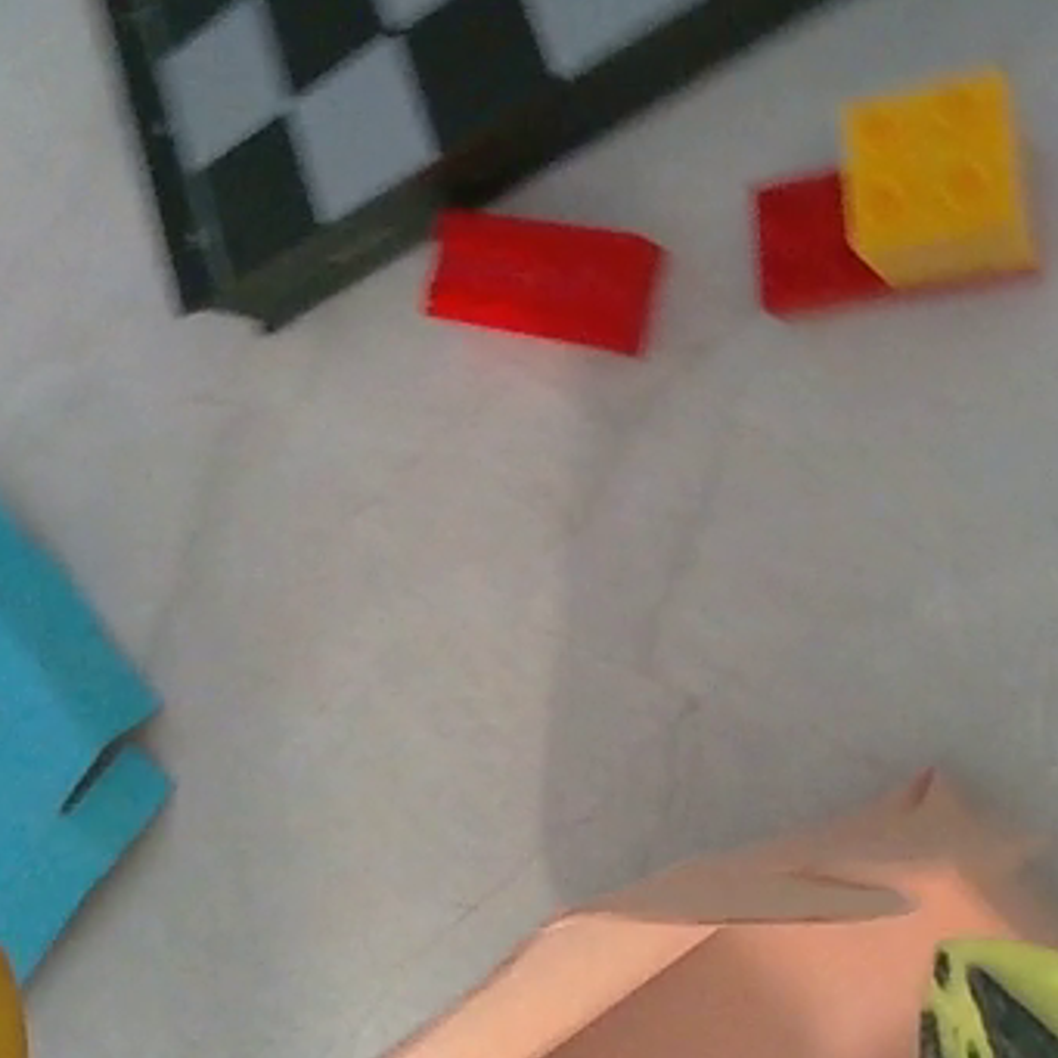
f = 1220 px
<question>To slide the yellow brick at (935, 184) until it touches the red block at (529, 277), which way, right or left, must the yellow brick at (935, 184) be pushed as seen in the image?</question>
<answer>Left.</answer>
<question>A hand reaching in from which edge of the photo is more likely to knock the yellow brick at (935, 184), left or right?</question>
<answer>Right.</answer>
